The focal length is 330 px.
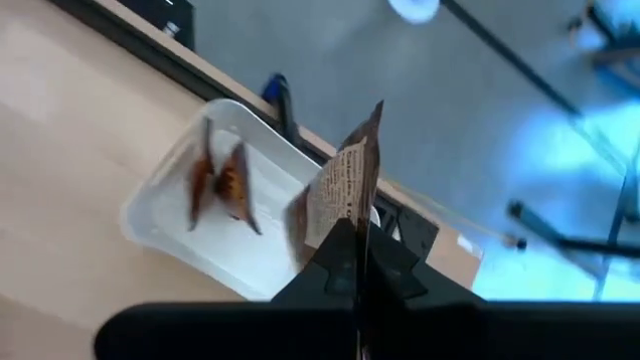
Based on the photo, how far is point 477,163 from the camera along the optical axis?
5.048ft

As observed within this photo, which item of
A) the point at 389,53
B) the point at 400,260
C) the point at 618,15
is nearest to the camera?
the point at 400,260

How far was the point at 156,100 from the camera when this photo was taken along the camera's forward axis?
0.331 meters

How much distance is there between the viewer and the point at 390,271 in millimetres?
69

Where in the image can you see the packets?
[224,185]

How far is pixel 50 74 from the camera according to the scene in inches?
11.87

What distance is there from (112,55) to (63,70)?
0.144ft

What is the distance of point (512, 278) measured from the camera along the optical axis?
157.6 centimetres

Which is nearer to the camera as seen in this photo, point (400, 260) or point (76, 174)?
point (400, 260)

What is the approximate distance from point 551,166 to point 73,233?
2031mm

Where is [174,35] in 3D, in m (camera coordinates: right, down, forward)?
(-0.161, -0.160, 0.361)

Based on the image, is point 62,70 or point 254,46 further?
point 254,46

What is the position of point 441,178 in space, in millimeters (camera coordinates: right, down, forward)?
(539, -6, 1458)

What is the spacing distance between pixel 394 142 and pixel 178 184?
45.77 inches

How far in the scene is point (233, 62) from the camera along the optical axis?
1154mm

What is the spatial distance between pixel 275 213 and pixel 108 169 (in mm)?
169

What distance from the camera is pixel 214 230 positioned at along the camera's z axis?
0.340 meters

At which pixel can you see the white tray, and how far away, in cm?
(170, 225), 32.7 cm

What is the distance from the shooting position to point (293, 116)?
13.58 inches
